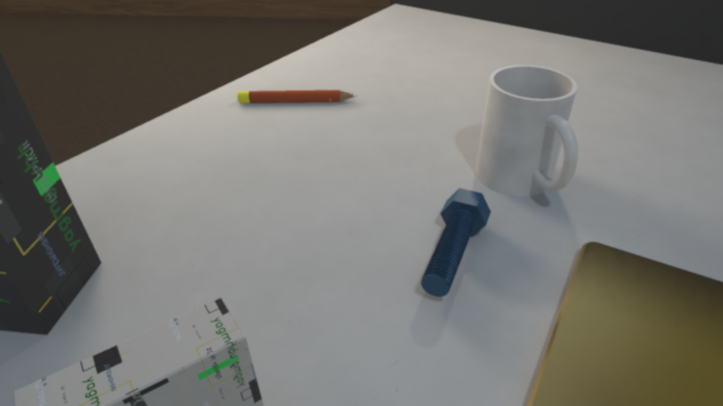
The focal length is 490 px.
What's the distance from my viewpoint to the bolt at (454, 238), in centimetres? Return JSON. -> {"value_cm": 34.8}
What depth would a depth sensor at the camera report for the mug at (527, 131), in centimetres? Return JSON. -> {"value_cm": 38.4}
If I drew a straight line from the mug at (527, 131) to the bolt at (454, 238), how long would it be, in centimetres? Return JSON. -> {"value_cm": 11.0}
